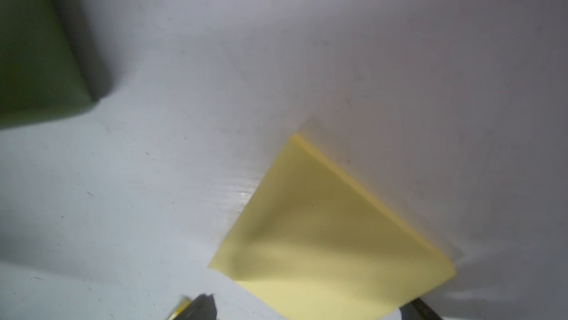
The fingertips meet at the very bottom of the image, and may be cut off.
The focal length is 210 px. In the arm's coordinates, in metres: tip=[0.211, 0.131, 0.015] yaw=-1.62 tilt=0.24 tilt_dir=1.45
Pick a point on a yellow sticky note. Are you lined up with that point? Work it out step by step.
Yellow sticky note: at (316, 248)
Going straight down, the gripper lands at: (307, 290)
Offset right in the picture ≈ 0.004 m
Offset up in the picture ≈ 0.025 m
Picture right, in the arm's axes = (cos(yaw), sin(yaw)) = (cos(-1.62), sin(-1.62)) = (-0.049, -0.999)
Picture up, in the arm's axes = (-sin(yaw), cos(yaw)) = (0.999, -0.049)
Move = offset right × picture right + offset up × picture up = 0.004 × (-0.049, -0.999) + 0.025 × (0.999, -0.049) = (0.025, -0.005) m
Goal = tip + move = (0.211, 0.131) + (0.025, -0.005) = (0.236, 0.126) m
Distance to move = √(0.025² + (-0.005)²) = 0.025 m
Lined up (within 0.02 m)? 0.025 ≥ 0.02, so no
